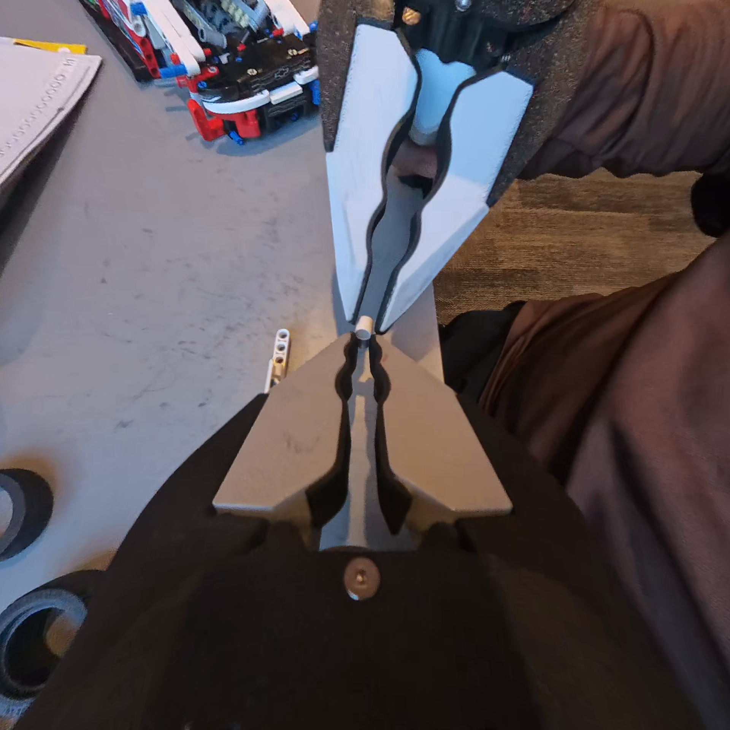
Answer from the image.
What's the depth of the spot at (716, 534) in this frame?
0.138 meters, roughly.
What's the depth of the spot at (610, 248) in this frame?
1.107 meters, roughly.
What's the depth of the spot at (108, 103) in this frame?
0.229 meters, roughly.
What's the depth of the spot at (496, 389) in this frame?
0.281 meters, roughly.
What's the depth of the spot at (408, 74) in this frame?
0.108 meters, roughly.
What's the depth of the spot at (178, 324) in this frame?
0.188 meters, roughly.
